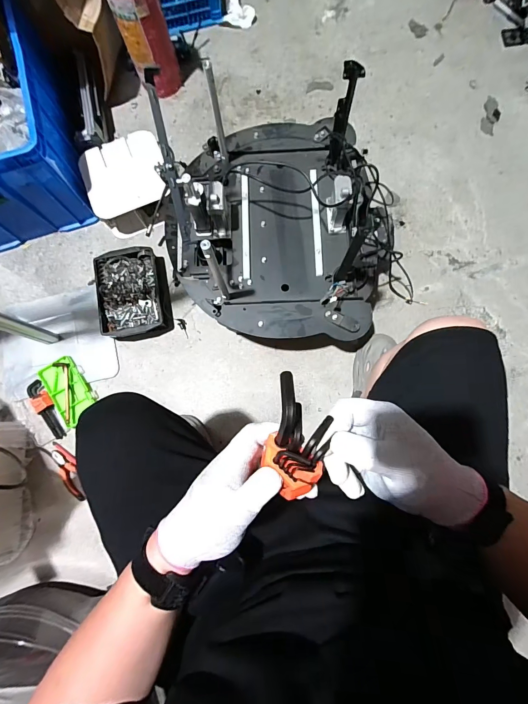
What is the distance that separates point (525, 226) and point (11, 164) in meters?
1.403

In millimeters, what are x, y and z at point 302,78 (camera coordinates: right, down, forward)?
(130, -927, 1127)

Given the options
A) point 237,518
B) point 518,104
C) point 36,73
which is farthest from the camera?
point 518,104

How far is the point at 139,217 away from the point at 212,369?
1.737 feet

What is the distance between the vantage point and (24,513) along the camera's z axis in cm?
89.7

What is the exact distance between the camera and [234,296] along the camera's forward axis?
2.705 ft

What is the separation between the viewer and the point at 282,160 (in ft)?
2.922

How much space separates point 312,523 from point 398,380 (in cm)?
22.5

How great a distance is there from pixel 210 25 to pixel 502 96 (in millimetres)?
1005

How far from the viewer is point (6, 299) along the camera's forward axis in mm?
1049

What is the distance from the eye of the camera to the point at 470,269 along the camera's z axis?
0.982 m

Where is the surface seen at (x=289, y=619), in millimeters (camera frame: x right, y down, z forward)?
(22, 237, 296)

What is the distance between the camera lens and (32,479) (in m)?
0.924

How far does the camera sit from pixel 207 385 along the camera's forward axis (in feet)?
3.150

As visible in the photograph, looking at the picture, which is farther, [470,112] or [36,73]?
[470,112]

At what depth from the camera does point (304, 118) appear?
1103mm

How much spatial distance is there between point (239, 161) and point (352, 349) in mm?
604

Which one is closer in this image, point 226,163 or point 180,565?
point 180,565

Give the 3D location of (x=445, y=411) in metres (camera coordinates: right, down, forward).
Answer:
(0.230, 0.075, 0.423)

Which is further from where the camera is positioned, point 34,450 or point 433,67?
point 433,67

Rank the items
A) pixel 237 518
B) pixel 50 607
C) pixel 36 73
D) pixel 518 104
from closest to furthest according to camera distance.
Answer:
pixel 237 518, pixel 50 607, pixel 36 73, pixel 518 104

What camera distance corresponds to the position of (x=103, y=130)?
110.0 cm

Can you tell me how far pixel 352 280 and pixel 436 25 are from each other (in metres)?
1.030
